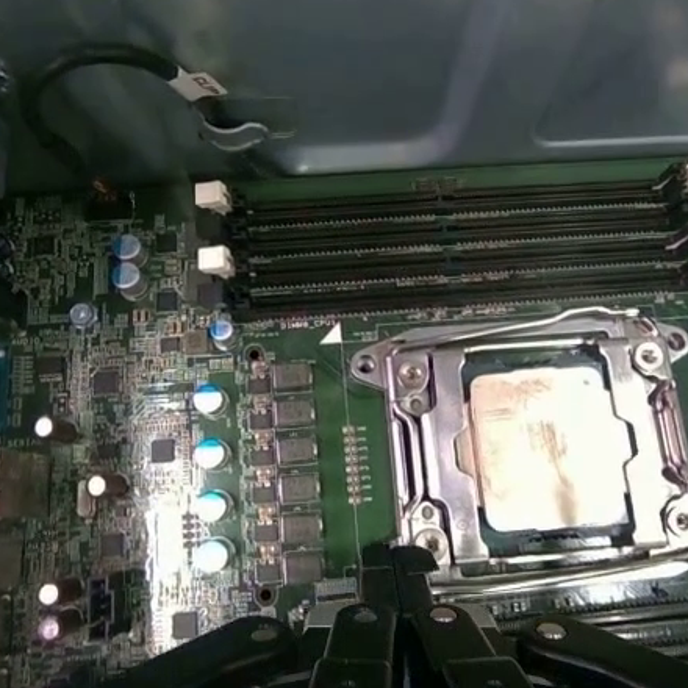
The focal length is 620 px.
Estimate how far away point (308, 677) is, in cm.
10.3
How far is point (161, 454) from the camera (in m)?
0.173
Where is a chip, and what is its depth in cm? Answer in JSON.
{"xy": [290, 412], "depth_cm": 17.0}
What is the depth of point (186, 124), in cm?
16.9
